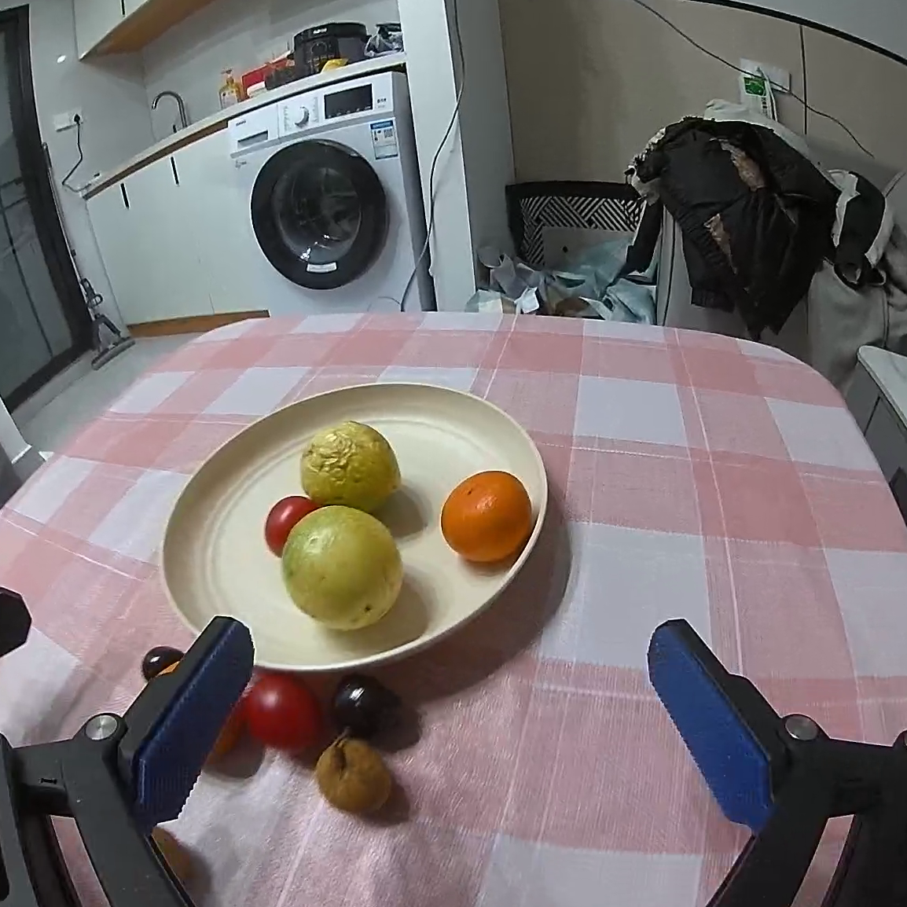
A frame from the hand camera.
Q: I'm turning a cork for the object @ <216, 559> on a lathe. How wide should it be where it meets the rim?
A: 0.18 meters
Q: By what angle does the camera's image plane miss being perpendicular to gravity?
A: 53°
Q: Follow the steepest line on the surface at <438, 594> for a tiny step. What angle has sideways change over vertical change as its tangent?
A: 84°
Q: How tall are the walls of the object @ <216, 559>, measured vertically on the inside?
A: 0.02 meters
